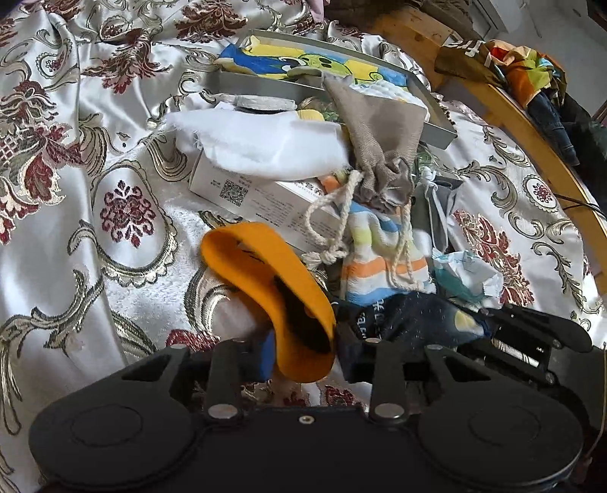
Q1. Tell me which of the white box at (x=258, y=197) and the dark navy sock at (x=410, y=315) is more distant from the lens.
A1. white box

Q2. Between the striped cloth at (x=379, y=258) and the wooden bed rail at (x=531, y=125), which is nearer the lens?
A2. striped cloth

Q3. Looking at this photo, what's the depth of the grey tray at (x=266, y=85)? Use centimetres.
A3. 30.1

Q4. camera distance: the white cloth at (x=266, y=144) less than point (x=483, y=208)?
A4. Yes.

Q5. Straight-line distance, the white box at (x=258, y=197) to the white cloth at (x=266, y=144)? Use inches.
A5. 1.5

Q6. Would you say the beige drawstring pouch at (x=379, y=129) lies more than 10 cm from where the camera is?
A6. Yes.

